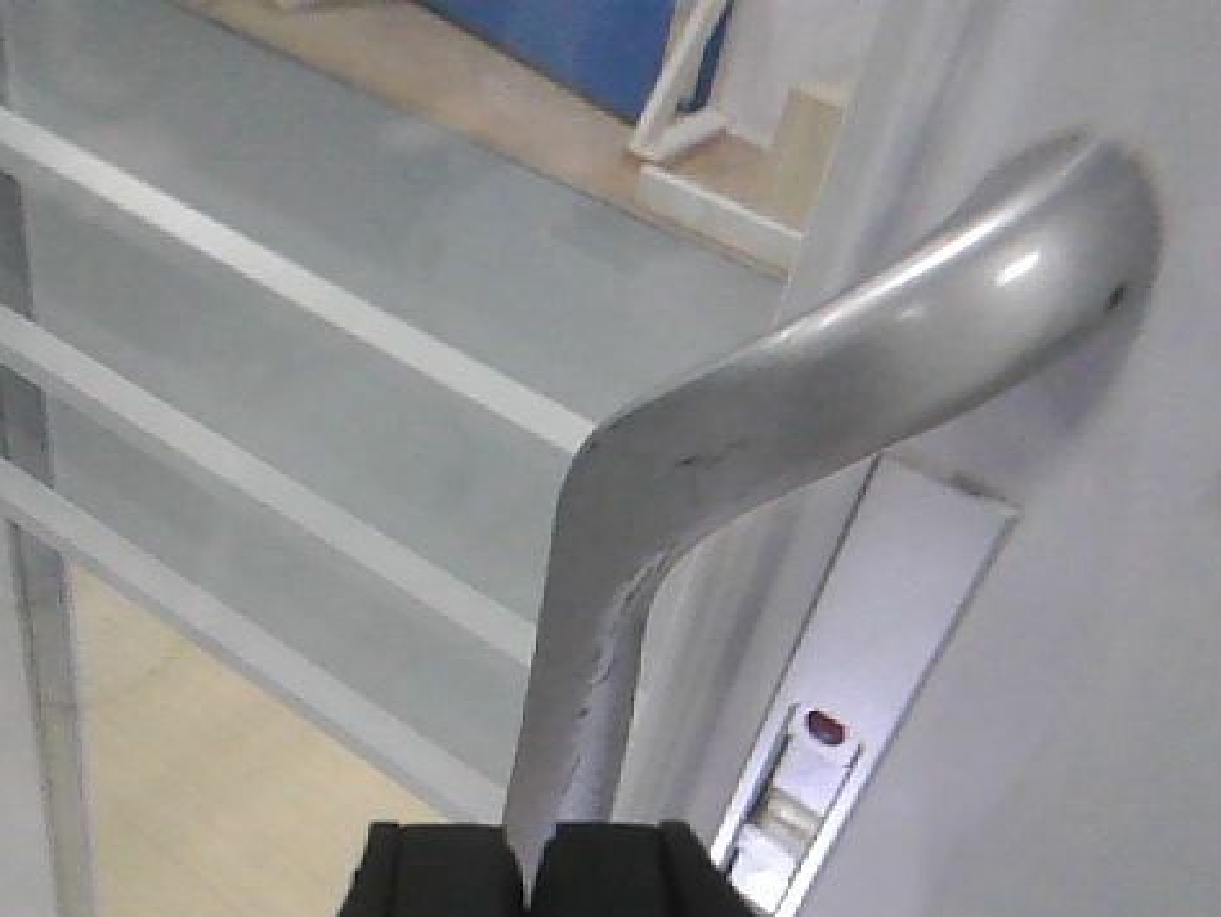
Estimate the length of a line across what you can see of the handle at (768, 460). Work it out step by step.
Actual size ≈ 14.7 cm
Opposite edges: (528, 690), (1106, 139)
Size in pixels = sqrt((1106 - 528)^2 + (690 - 139)^2) = 799 px
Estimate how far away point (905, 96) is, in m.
0.212
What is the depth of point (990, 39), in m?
0.199
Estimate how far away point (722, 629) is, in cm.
25.9
